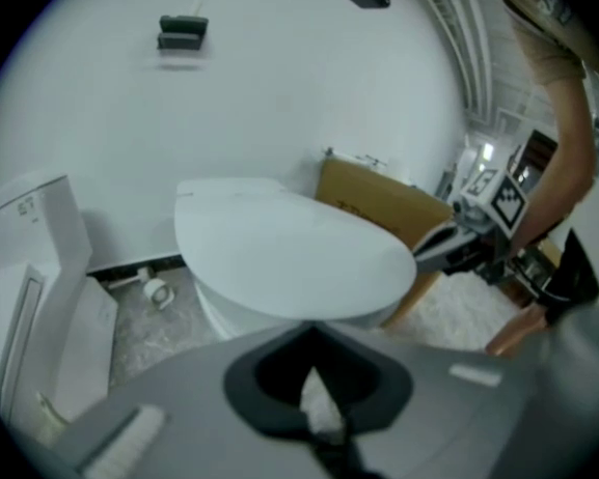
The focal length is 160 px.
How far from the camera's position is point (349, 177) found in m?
0.746

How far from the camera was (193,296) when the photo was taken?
650 mm

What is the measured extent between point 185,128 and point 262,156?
359 mm

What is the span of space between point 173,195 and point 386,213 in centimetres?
93.1

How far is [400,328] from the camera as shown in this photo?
2.266 ft

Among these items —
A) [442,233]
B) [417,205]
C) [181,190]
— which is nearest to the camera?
[442,233]

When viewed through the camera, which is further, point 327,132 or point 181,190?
point 327,132

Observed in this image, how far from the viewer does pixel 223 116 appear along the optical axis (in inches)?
20.59

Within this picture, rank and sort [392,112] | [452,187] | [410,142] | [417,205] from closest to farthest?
[417,205], [392,112], [410,142], [452,187]

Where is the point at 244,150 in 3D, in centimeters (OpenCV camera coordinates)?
(-25.5, -40.7, 65.1)

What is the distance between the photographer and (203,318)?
22.53 inches

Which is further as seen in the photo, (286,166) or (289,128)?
(286,166)

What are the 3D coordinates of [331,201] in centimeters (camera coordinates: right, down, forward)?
(18.3, -21.9, 87.3)

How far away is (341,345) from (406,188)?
2.147 ft

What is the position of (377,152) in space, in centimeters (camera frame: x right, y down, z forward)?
(61.4, -70.5, 108.2)

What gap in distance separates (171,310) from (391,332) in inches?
42.45

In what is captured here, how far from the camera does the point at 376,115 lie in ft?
2.853

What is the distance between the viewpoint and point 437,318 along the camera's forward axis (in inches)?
29.92

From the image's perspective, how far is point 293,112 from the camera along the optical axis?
64.9 centimetres

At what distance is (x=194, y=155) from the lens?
54.9cm

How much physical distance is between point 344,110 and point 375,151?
1.520ft

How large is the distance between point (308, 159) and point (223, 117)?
487mm

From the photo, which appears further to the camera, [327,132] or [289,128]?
[327,132]
